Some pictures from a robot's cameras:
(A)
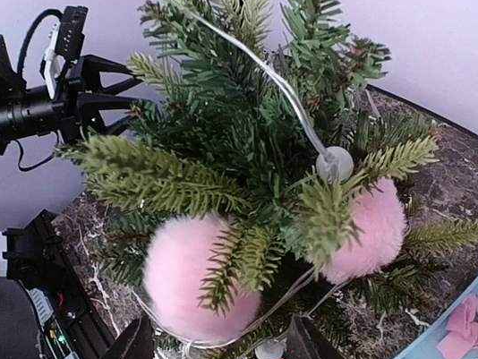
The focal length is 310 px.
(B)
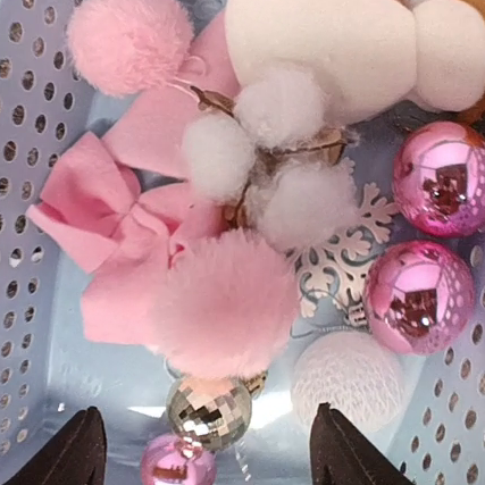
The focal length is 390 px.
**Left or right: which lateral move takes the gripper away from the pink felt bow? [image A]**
left

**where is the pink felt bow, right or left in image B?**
left

